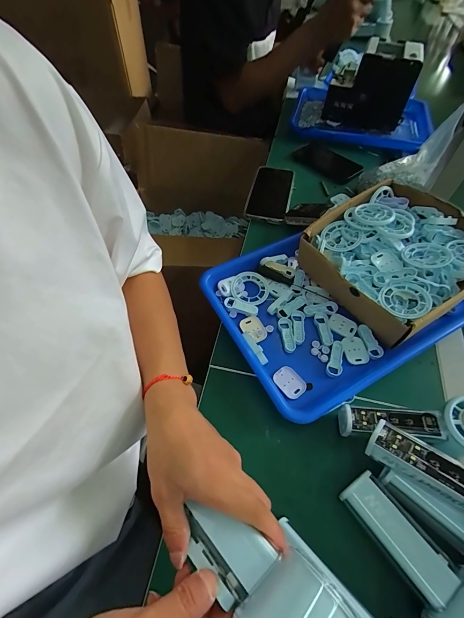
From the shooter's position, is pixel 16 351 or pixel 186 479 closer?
pixel 16 351

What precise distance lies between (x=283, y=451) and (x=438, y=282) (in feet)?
0.922

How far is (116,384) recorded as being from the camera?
9.96 inches

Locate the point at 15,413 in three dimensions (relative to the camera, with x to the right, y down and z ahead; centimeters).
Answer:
(-13.1, 6.3, 18.3)

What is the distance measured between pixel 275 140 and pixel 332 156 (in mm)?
141

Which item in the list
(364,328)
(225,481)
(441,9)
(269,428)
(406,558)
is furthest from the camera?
(441,9)

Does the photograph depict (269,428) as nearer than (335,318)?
Yes

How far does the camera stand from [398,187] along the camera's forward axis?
0.447 metres

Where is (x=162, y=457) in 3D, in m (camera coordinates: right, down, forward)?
(-0.057, 0.120, 0.245)

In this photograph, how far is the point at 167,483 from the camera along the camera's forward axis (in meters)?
0.235

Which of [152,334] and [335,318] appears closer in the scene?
[152,334]

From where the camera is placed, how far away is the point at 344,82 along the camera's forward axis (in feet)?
2.320

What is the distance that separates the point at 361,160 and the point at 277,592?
2.391 feet

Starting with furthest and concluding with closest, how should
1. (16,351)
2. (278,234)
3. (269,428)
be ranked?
(278,234) → (269,428) → (16,351)

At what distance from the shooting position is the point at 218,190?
0.867 m

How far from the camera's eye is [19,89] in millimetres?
152

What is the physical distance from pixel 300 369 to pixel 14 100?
0.364 metres

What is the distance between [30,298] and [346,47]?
1.215 metres

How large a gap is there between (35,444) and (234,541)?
157 mm

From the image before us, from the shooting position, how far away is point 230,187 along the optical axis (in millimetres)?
842

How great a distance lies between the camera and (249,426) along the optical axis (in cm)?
36.1

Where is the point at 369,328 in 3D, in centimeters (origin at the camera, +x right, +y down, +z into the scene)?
(18.8, 2.7, 41.1)

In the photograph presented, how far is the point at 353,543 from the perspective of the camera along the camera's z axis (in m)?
0.294
